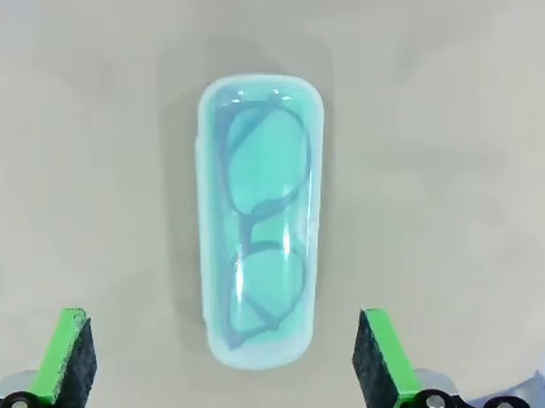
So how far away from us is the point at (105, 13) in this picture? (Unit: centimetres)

approx. 21.0 centimetres

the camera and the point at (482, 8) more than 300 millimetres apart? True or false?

false

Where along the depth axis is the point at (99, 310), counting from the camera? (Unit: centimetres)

approx. 26.1 centimetres

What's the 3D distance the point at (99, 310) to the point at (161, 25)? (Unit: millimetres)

approx. 166 millimetres

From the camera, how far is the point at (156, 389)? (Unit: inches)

approx. 11.3 inches

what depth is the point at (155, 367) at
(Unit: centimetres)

approx. 28.1 centimetres

